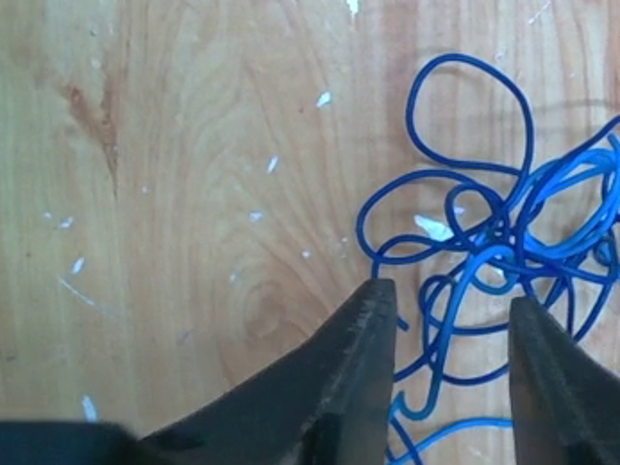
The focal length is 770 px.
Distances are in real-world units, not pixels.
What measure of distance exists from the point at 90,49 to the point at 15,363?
0.266ft

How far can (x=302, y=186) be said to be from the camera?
0.204 metres

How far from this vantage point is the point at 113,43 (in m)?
0.200

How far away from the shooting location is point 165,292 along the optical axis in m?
0.208

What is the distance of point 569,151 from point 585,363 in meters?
0.114

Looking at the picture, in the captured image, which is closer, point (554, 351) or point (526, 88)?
point (554, 351)

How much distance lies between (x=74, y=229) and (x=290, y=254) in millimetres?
54

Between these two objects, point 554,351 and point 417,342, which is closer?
point 554,351

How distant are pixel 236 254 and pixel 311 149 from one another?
3.3 cm

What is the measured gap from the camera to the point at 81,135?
0.668 ft

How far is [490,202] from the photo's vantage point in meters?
0.202

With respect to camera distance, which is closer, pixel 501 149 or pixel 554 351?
pixel 554 351

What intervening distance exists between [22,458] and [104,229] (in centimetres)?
17.4

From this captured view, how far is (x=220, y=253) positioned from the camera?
8.14 inches

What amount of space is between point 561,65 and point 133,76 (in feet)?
0.362

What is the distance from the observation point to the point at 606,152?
0.650 ft

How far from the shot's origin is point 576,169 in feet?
0.654

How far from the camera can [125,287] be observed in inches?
8.21

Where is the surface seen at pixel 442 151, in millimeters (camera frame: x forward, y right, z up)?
(202, 35, 22)

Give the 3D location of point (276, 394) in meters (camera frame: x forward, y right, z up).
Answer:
(0.094, -0.004, -0.019)

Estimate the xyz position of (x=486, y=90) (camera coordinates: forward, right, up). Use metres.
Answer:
(0.200, 0.047, 0.038)
